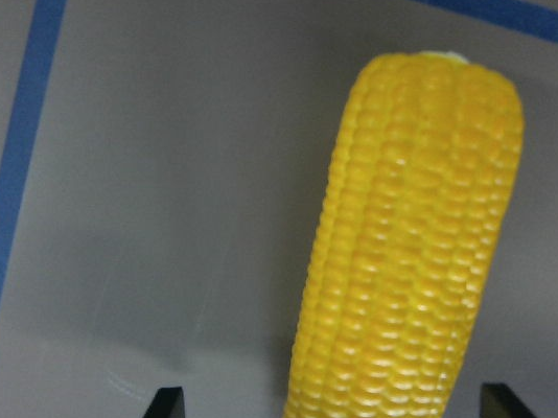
Determine how far the end effector tips are from the corn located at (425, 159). I need it in centimetres. A rough figure will do.
Answer:
9 cm
